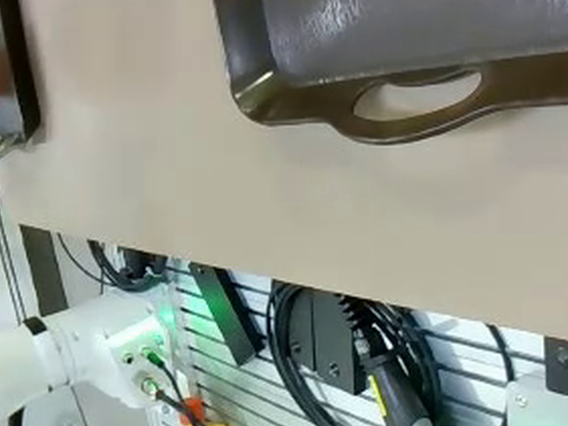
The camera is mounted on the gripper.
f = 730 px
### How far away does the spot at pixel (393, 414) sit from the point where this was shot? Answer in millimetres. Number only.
614

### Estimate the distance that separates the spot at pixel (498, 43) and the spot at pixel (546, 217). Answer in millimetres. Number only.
82

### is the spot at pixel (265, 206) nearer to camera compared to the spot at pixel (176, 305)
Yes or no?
yes

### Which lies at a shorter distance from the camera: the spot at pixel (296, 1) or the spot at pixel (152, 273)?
spot at pixel (296, 1)

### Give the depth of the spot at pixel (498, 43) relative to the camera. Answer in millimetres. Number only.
319

